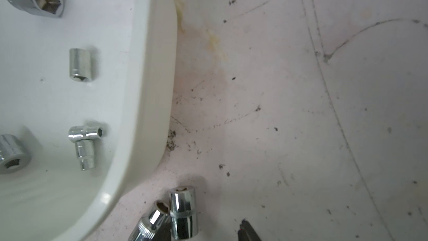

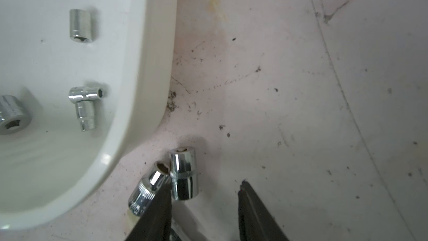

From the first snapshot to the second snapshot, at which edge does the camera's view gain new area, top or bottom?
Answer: Bottom
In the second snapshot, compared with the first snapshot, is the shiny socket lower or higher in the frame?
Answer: Higher
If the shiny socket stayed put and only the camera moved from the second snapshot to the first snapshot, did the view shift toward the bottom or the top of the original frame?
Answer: The top
